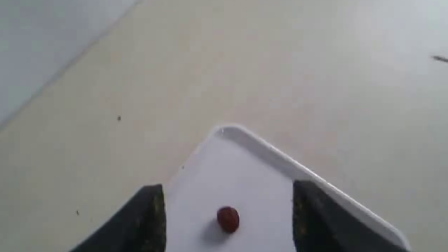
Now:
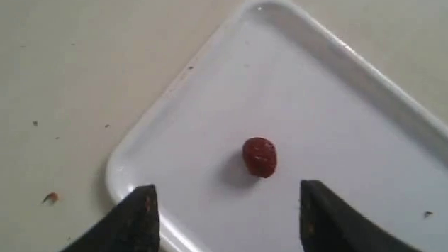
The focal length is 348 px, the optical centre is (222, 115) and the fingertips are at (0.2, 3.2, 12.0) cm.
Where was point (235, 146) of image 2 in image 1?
[211, 215]
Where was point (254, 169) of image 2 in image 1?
[225, 227]
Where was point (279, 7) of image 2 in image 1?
[235, 129]
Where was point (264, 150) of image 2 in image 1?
[231, 213]
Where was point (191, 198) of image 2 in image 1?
out of view
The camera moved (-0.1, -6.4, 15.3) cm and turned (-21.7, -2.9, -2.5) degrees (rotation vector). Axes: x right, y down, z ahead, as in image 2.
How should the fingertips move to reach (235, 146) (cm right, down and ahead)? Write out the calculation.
In image 1: (211, 215)
Lens distortion: small
Corrected for the turn = (211, 215) rotated by (21.7, 2.9, 2.5) degrees = (228, 80)
Disparity in y = 80 - 146 = -66 px
Pixels from centre = 80 - 115 = -35 px
Depth = (focal length × move down - pixels from centre × move ahead) / disparity = (348 × (-6.4) - (-35) × 15.3) / (-66) = (-2227.2 - (-535.5)) / (-66) = -1691.7 / (-66) = 25.6 cm
Right of the camera = (x - centre x) × depth / focal length = (235 - 222) × 25.6 / 348 = 1.0 cm
Down from the camera = (y - centre y) × depth / focal length = (146 - 115) × 25.6 / 348 = 2.3 cm
From the fingertips = (right, down, depth) - fingertips = (1.0, 2.3, 25.6) - (0.2, 3.2, 12.0) = (0.8, -0.9, 13.6) cm
Between the fingers? no
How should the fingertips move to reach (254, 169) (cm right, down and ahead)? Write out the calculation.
In image 1: (225, 227)
Lens distortion: small
Corrected for the turn = (225, 227) rotated by (21.7, 2.9, 2.5) degrees = (240, 92)
Disparity in y = 92 - 169 = -77 px
Pixels from centre = 92 - 115 = -23 px
Depth = (focal length × move down - pixels from centre × move ahead) / disparity = (348 × (-6.4) - (-23) × 15.3) / (-77) = (-2227.2 - (-351.9)) / (-77) = -1875.3 / (-77) = 24.4 cm
Right of the camera = (x - centre x) × depth / focal length = (254 - 222) × 24.4 / 348 = 2.2 cm
Down from the camera = (y - centre y) × depth / focal length = (169 - 115) × 24.4 / 348 = 3.8 cm
From the fingertips = (right, down, depth) - fingertips = (2.2, 3.8, 24.4) - (0.2, 3.2, 12.0) = (2.0, 0.6, 12.4) cm
Between the fingers? no
